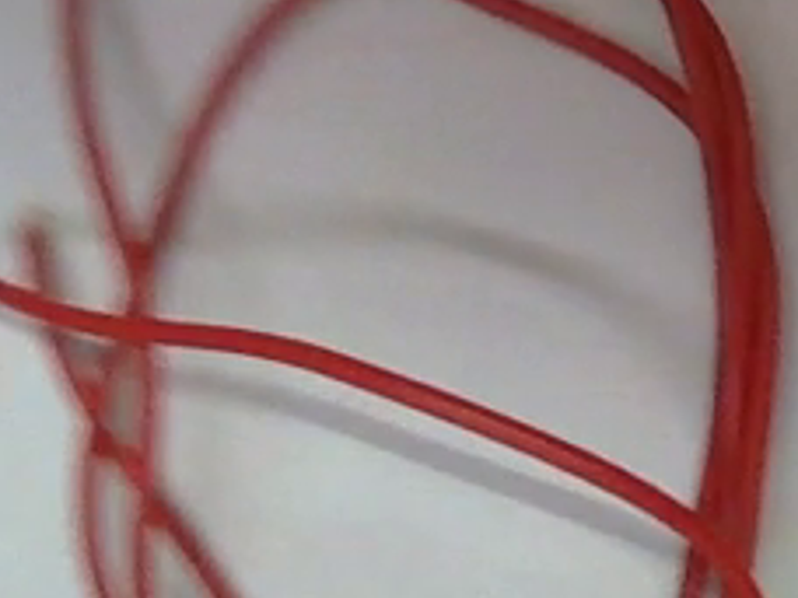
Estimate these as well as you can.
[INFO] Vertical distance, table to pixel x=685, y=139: 0.0 centimeters
